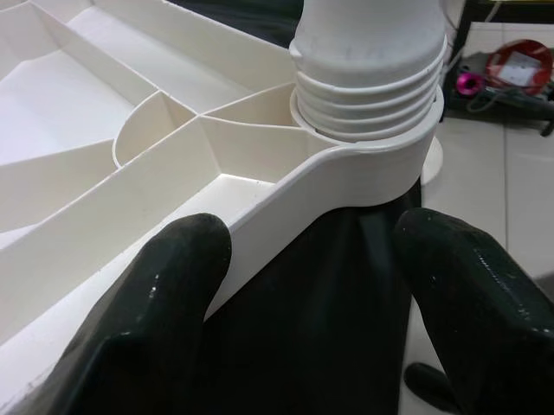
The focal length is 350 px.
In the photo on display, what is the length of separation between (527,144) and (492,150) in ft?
0.32

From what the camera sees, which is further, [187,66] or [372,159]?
[187,66]

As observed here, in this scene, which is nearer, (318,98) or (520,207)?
(318,98)

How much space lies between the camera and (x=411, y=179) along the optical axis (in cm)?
14.8

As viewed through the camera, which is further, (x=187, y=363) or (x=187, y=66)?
(x=187, y=66)

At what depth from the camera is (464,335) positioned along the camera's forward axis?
2.58 inches

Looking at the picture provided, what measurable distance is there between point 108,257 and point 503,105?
1109 millimetres

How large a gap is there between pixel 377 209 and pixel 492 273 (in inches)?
3.20

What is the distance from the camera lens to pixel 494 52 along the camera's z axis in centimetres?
94.5

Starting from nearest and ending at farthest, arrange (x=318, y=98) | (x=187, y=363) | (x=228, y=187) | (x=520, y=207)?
(x=187, y=363)
(x=318, y=98)
(x=228, y=187)
(x=520, y=207)

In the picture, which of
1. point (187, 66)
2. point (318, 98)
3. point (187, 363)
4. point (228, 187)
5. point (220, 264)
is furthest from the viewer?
point (187, 66)

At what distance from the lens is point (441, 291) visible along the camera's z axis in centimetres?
7.4

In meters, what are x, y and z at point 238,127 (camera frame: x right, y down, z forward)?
(-0.017, -0.032, 0.144)

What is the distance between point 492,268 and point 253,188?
108mm

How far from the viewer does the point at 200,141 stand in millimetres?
155

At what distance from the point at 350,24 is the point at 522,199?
1004 millimetres

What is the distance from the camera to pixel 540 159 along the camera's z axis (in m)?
0.96

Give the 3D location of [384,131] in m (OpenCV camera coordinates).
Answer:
(0.036, -0.026, 0.122)

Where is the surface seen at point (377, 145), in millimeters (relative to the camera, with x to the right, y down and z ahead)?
(33, -21, 122)

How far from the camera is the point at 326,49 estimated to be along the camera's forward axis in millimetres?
109

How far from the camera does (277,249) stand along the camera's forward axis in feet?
0.43

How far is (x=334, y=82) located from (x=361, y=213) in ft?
0.18

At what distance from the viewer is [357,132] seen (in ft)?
0.41
